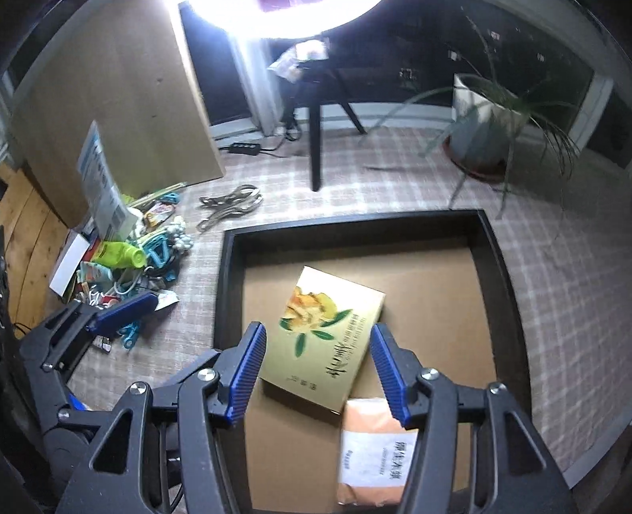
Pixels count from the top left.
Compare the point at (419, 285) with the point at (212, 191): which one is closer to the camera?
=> The point at (419, 285) is closest.
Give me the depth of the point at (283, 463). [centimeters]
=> Approximately 18.5 centimetres.
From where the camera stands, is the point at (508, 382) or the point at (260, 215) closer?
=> The point at (508, 382) is nearer the lens.
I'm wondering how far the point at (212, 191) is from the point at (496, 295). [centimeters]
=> ~42.1 centimetres
